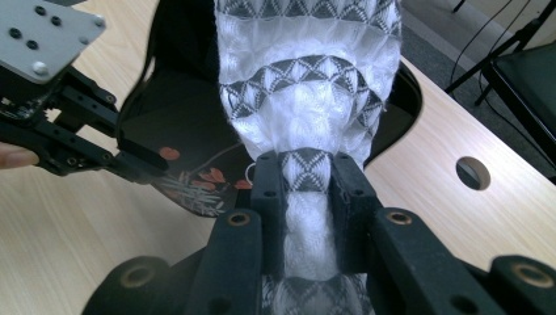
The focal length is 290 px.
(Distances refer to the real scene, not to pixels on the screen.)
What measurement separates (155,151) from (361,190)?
17.9 centimetres

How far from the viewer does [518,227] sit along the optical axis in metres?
0.357

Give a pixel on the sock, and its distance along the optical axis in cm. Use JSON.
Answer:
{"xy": [308, 79], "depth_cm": 9.2}

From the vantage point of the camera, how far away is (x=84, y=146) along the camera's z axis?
0.640 feet

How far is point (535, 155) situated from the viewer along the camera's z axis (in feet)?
4.036

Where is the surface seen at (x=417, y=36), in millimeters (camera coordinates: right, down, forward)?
(729, -630, 1475)

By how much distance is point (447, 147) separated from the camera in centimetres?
39.4

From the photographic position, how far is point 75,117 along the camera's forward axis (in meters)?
0.210

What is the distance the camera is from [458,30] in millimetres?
1529

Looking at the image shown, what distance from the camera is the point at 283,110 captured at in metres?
0.092

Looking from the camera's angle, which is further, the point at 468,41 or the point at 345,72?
the point at 468,41

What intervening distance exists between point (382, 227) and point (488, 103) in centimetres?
160.6

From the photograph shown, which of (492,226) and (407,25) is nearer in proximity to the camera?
(492,226)

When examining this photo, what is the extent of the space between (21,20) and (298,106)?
0.149 m

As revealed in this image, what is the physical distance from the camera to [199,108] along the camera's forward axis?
17.3cm

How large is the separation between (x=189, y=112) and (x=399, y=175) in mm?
287

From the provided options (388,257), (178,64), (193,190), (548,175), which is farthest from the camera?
(548,175)

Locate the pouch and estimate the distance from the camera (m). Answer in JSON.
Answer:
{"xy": [177, 92], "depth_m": 0.165}

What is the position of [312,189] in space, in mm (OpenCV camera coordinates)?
(10, 10, 85)
